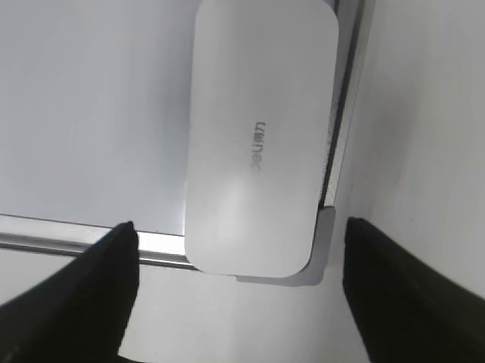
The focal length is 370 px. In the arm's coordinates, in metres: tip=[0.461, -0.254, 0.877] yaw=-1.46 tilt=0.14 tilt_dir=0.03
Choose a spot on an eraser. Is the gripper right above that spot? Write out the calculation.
Eraser: at (258, 137)
Where the gripper would land: (235, 171)
Error right in the image ≈ 0.012 m
Error up in the image ≈ 0.019 m
Image right, in the arm's axes = (cos(yaw), sin(yaw)) = (cos(-1.46), sin(-1.46)) = (0.111, -0.994)
Image up, in the arm's axes = (-sin(yaw), cos(yaw)) = (0.994, 0.111)
Move = error right · image right + error up · image up = 0.012 · (0.111, -0.994) + 0.019 · (0.994, 0.111) = (0.020, -0.010) m
Goal = tip + move = (0.461, -0.254) + (0.020, -0.010) = (0.481, -0.264) m
Length of the move = √(0.020² + (-0.010)²) = 0.022 m
Lined up (within 0.02 m)? 0.022 ≥ 0.02, so no
